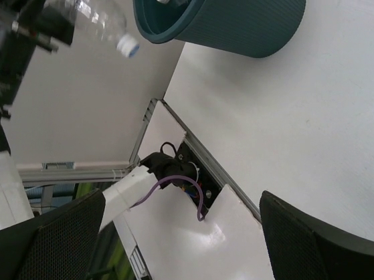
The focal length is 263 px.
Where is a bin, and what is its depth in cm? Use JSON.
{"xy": [246, 27], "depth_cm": 41.2}
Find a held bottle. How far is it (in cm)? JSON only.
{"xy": [102, 23], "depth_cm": 39.7}
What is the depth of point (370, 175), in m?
0.393
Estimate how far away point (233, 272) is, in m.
0.605
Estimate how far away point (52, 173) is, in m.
0.832
